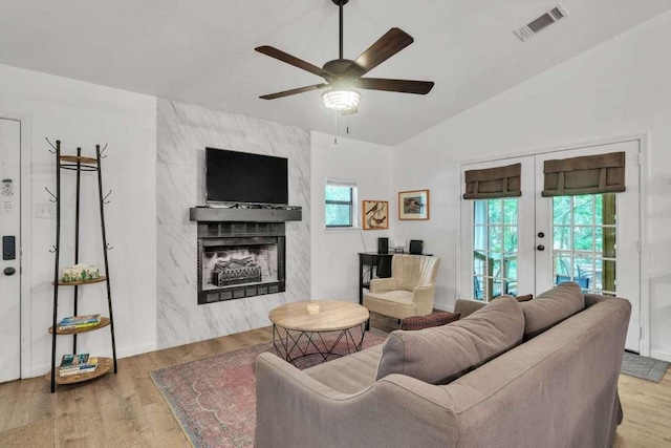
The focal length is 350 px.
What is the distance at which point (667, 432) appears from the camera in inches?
85.0

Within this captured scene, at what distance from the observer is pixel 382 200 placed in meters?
5.56

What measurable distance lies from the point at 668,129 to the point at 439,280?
2913mm

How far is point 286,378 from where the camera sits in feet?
4.68

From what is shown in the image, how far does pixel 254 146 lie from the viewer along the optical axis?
166 inches

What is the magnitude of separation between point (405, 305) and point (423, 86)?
2318 millimetres

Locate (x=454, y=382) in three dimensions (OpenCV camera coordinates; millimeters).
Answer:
(359, 477, 1052)

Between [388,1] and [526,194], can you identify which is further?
[526,194]

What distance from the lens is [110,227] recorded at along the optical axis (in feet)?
10.7

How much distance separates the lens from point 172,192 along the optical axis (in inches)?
143

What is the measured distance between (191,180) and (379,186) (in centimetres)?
286

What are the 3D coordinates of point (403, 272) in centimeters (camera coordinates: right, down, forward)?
(88, 63, 456)

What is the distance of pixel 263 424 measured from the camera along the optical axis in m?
1.58

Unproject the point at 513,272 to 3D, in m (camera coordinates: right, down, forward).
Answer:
(2.17, 0.59, 4.26)

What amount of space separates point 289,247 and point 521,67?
3.35 meters

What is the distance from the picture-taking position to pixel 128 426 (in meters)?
2.23

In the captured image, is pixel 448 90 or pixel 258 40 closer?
pixel 258 40

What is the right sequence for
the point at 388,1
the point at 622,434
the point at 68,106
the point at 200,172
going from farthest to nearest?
the point at 200,172 → the point at 68,106 → the point at 388,1 → the point at 622,434

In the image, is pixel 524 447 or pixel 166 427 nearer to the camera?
pixel 524 447

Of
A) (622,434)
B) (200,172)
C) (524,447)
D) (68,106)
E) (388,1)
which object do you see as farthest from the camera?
(200,172)

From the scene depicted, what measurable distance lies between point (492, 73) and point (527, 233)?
1852mm

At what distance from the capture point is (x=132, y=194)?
3.38 metres

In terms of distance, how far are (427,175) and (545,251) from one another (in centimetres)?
188
